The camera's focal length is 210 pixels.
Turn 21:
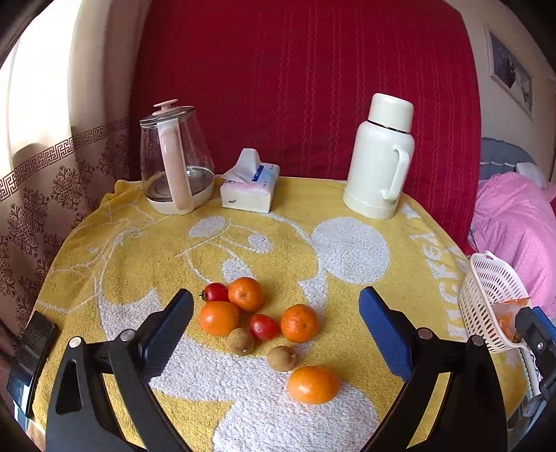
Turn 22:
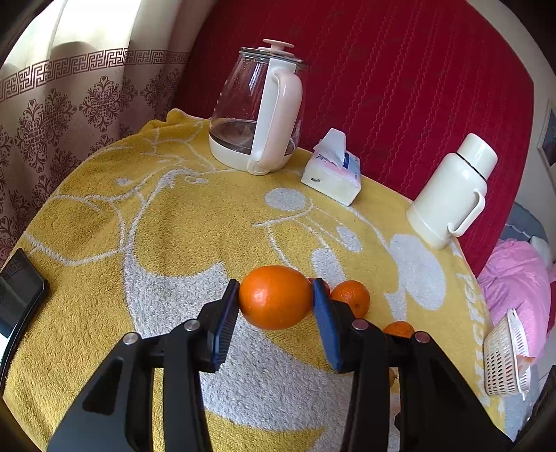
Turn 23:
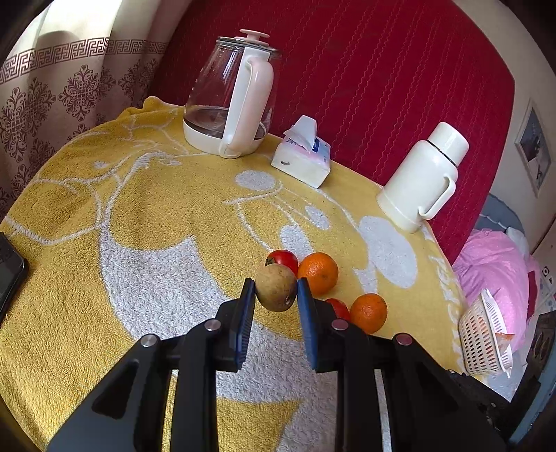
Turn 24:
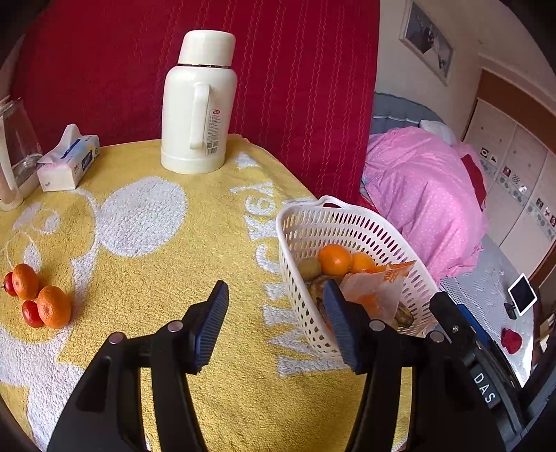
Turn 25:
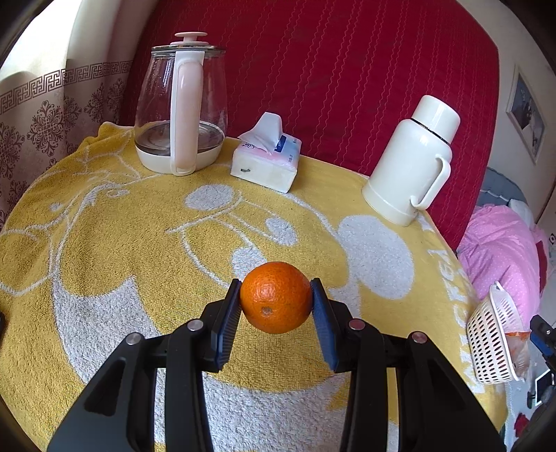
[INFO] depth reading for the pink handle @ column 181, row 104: 173 mm.
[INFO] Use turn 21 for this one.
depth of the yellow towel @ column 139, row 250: 283 mm.
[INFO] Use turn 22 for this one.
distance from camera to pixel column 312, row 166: 319 mm.
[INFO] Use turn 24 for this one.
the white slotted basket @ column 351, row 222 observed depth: 251 mm.
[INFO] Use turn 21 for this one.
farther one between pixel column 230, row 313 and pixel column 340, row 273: Pixel column 340, row 273.
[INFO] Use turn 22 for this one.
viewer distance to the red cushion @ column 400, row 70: 528 mm.
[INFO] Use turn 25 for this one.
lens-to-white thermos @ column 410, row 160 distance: 292 mm.
